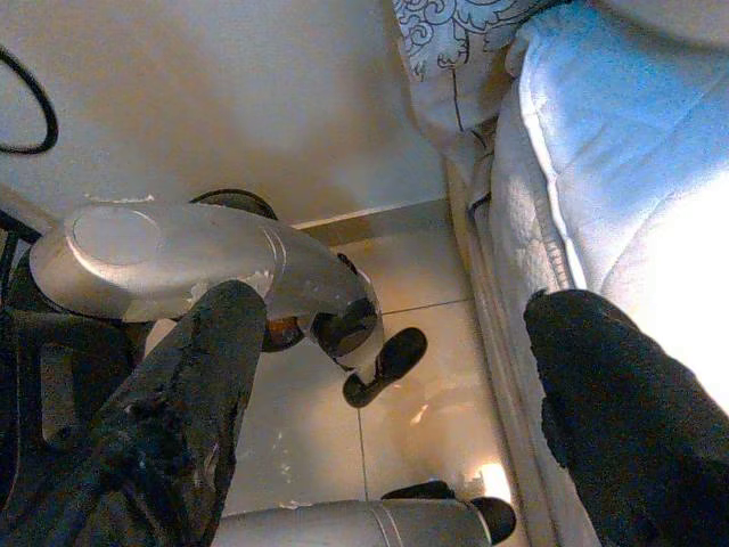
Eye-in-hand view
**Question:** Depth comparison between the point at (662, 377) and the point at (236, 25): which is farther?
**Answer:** The point at (236, 25)

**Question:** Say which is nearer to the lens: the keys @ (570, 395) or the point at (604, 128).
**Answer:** I can't spot any keys.

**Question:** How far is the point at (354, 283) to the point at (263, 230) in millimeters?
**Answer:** 161 mm

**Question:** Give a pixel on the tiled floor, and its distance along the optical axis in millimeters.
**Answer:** (410, 286), 933 mm

